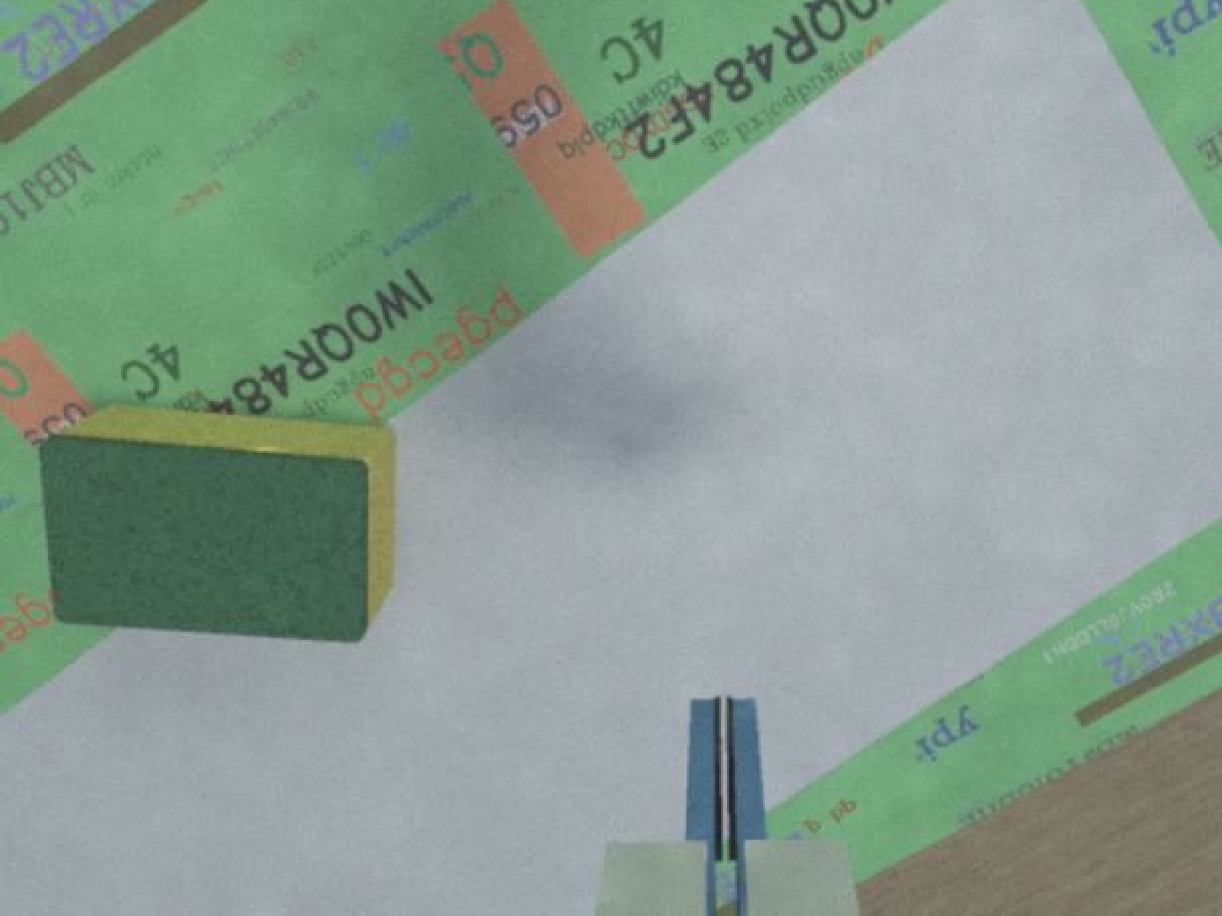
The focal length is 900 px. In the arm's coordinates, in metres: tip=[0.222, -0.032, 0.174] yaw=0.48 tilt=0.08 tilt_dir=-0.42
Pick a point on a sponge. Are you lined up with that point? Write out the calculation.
Sponge: at (219, 523)
Where the gripper would land: (699, 470)
Gap right in the image ~ -0.144 m
Gap up in the image ~ 0.003 m
Image right, in the arm's axes = (cos(yaw), sin(yaw)) = (cos(0.48), sin(0.48)) = (0.887, 0.462)
Image up, in the arm's axes = (-sin(yaw), cos(yaw)) = (-0.462, 0.887)
Move = gap right * image right + gap up * image up = -0.144 * (0.887, 0.462) + 0.003 * (-0.462, 0.887) = (-0.129, -0.064) m
Target = tip + move = (0.222, -0.032) + (-0.129, -0.064) = (0.093, -0.096) m
Distance to move = sqrt((-0.129)**2 + (-0.064)**2) = 0.144 m
Lined up (within 0.02 m)? 0.144 >= 0.02, so no
